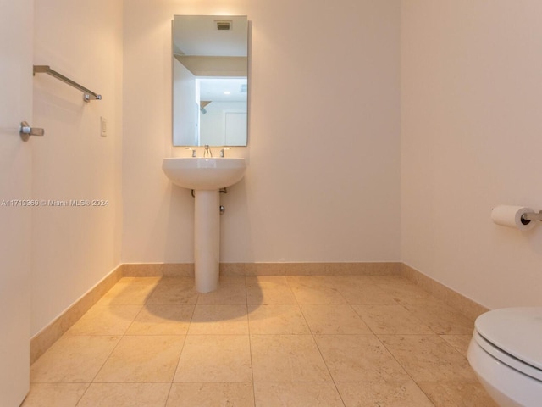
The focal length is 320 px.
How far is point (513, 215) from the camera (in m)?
1.281
